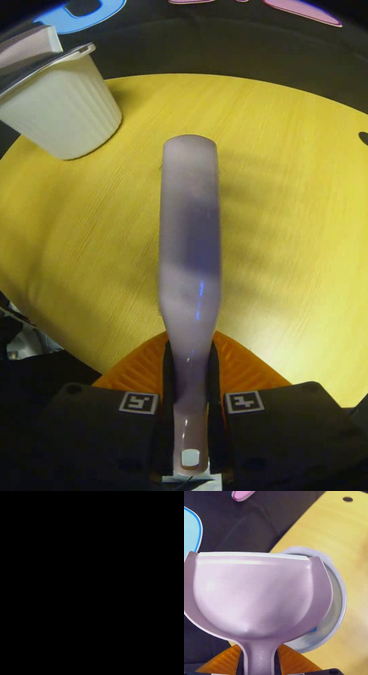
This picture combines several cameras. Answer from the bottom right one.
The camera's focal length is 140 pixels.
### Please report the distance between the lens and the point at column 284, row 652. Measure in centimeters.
Close to 11.1 centimeters.

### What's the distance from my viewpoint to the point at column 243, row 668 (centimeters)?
9.2 centimeters, roughly.

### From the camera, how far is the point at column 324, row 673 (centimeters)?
It's 7.0 centimeters away.

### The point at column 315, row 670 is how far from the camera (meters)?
0.082 meters.

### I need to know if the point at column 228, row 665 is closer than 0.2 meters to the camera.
Yes

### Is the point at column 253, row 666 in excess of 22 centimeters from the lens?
No

